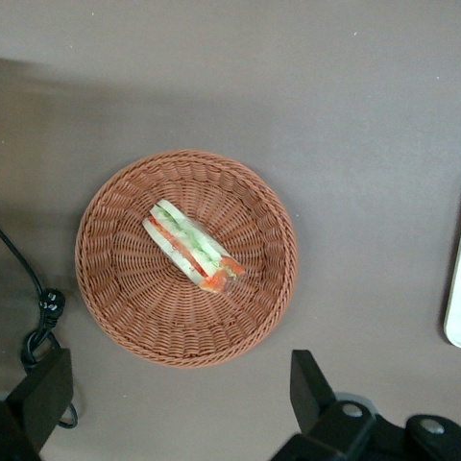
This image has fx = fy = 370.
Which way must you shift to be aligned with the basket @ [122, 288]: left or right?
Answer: left
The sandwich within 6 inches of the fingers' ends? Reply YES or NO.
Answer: NO
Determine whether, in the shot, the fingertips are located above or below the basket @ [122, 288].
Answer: below
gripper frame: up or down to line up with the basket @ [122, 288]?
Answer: down
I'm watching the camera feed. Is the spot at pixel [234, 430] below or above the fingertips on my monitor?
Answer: below
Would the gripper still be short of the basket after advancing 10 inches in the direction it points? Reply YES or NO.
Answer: YES
